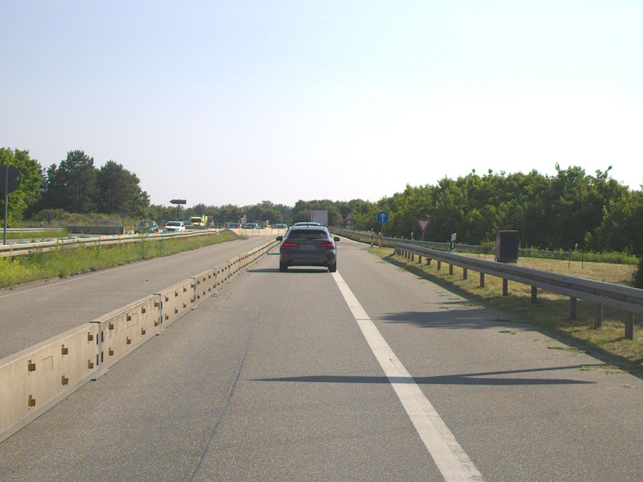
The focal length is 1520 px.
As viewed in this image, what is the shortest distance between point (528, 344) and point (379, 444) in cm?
961

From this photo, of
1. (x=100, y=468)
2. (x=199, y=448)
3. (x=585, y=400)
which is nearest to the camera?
(x=100, y=468)

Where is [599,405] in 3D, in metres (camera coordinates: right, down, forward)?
(2.44, 1.43, 13.36)

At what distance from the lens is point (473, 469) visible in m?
9.81

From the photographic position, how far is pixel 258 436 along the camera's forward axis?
11.2m

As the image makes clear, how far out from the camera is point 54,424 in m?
11.8

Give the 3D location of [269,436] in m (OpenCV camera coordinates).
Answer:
(-0.38, 1.43, 11.25)

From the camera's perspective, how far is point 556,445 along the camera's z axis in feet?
35.7

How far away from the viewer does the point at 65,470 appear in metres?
9.57

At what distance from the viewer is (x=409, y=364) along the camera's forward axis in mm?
17174

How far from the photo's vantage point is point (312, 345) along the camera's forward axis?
64.3ft

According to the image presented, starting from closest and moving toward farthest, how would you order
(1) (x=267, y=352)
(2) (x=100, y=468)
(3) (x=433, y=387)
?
(2) (x=100, y=468) → (3) (x=433, y=387) → (1) (x=267, y=352)

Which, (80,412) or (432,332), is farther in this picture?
(432,332)

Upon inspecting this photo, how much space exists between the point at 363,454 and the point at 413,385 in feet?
14.9

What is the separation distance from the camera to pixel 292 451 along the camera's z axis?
34.5 ft

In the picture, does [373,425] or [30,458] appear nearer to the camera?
[30,458]

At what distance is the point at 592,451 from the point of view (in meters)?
10.6

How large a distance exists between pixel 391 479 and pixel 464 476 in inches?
18.0

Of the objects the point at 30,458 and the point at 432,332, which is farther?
the point at 432,332

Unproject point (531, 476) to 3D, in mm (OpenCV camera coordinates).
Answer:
(1317, 1464, 9530)

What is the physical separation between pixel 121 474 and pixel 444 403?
4601 millimetres

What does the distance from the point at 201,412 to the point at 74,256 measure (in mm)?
31854

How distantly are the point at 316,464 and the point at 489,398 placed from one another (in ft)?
13.7
